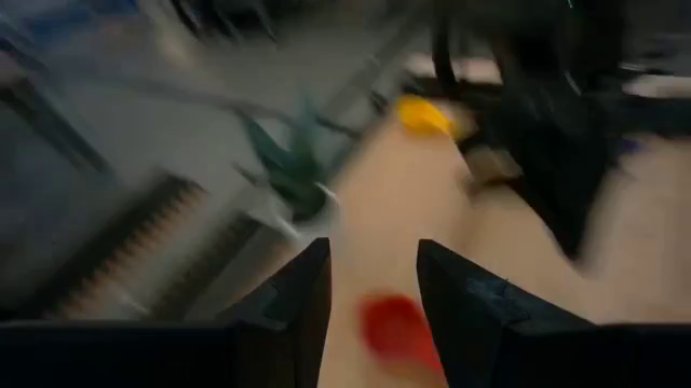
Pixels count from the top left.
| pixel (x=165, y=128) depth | 109.2 inches |
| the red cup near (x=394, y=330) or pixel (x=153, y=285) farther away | Pixel (x=153, y=285) |
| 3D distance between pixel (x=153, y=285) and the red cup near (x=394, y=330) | 62.9 inches |
